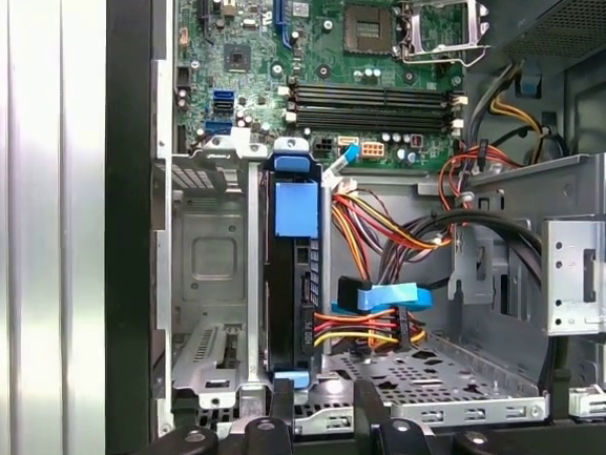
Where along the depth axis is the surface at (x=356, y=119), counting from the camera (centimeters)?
That's 35.3 centimeters.
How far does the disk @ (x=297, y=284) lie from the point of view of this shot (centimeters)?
Looks like 20.9 centimeters.
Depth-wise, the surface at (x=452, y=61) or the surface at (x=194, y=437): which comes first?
I'd say the surface at (x=194, y=437).
